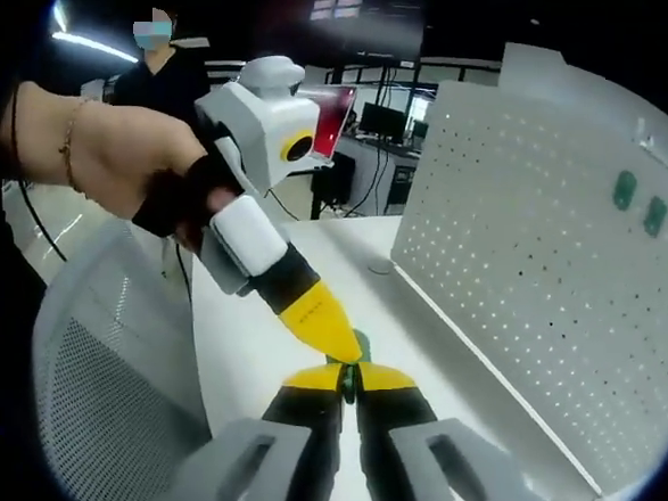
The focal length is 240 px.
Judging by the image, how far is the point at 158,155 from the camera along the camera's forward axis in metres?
0.095

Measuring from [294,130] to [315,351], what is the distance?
26.0 cm

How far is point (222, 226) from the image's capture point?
0.085 metres

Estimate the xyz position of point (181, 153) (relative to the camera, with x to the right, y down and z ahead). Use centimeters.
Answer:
(-7.6, -4.8, 9.4)

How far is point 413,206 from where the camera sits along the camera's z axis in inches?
16.30

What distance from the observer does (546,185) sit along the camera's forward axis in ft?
0.631

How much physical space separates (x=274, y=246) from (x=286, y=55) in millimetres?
776

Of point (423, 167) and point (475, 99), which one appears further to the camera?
point (423, 167)

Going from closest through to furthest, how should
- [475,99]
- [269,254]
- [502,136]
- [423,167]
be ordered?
[269,254], [502,136], [475,99], [423,167]

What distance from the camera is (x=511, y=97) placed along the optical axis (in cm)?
20.2

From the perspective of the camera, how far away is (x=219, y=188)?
3.67 inches

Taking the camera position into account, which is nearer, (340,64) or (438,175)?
(438,175)

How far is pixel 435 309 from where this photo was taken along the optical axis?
0.390 m

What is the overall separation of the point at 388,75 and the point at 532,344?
5.633 metres

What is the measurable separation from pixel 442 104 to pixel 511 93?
0.130m

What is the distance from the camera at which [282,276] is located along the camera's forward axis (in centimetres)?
9.7

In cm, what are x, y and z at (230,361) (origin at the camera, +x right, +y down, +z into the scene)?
(-13.0, 13.7, 25.6)

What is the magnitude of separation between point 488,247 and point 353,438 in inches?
11.66

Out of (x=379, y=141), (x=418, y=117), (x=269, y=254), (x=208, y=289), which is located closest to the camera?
(x=269, y=254)

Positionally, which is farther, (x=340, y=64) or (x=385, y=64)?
(x=340, y=64)

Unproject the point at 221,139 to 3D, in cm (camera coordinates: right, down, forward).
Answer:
(-5.3, -5.2, 9.5)

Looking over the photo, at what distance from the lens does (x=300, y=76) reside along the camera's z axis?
0.124 m

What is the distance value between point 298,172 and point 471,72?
3.982 meters
